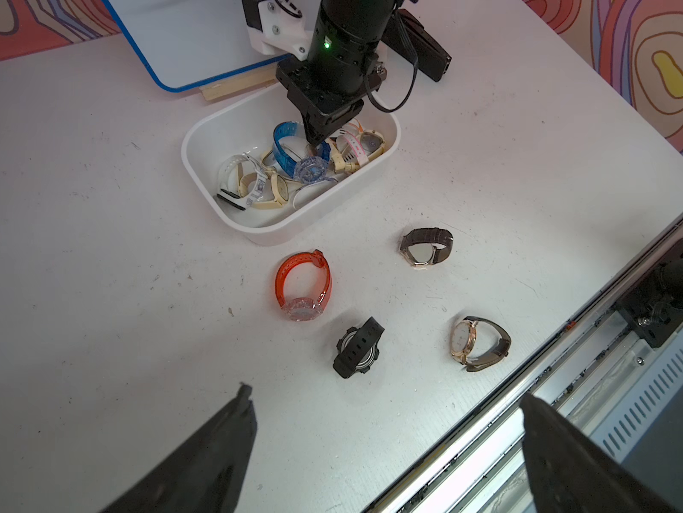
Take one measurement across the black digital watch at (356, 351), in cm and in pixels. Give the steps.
Real span ≈ 6.1 cm
Opposite edges: (339, 374), (378, 324)
Apparent span = √((378 − 339)² + (374 − 324)²) = 63 px
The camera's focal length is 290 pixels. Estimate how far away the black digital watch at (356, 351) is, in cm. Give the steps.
Depth = focal length × real span / apparent span = 290 × 6.1 / 63 = 28.1 cm
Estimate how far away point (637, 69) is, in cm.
57.3
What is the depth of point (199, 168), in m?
0.342
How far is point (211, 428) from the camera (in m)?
0.078
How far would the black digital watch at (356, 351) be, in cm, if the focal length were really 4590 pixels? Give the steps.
Depth = focal length × real span / apparent span = 4590 × 6.1 / 63 = 444.4 cm
